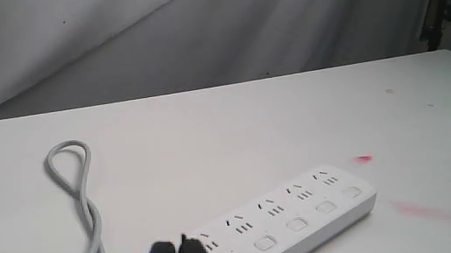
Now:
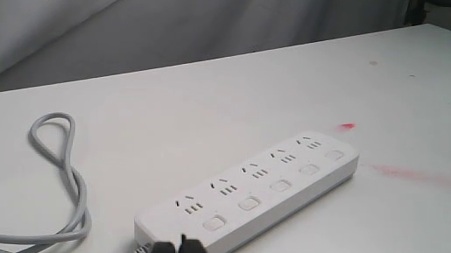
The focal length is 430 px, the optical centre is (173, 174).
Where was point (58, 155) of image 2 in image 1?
[73, 185]
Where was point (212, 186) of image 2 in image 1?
[227, 223]
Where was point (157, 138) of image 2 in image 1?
[171, 169]
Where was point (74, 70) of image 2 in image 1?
[90, 93]
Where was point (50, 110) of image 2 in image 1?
[66, 138]
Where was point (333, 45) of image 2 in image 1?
[348, 72]
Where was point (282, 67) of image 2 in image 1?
[297, 94]
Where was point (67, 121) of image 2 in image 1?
[83, 149]
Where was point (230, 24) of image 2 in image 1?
[244, 47]
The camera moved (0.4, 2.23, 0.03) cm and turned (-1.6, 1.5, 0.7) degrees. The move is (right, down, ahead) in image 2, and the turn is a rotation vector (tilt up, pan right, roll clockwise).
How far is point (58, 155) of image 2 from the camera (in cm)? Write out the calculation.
In image 1: (73, 185)
Lens distortion: small
Corrected for the turn = (73, 185) rotated by (1.6, -1.5, -0.7) degrees = (61, 174)
Shift in y = 174 − 155 = 19 px
Pixels from centre = 174 − 174 = 0 px
Depth = (focal length × move down − pixels from centre × move ahead) / shift = (430 × 2.23 − 0 × 0.03) / 19 = (958.9 − 0) / 19 = 958.9 / 19 = 50.5 cm
